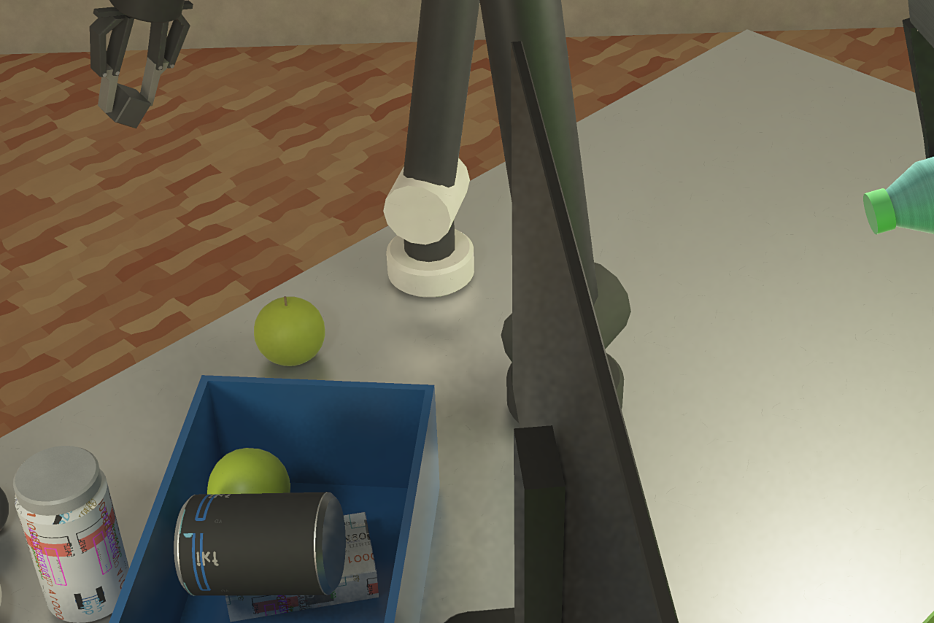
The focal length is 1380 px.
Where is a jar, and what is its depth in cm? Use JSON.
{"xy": [71, 532], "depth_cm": 105.4}
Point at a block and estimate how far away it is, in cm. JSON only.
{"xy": [128, 106], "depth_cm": 144.0}
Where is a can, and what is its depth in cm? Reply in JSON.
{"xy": [260, 544], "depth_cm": 97.9}
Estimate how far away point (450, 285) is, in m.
1.449
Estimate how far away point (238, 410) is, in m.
1.191
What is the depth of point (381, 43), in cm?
344.6
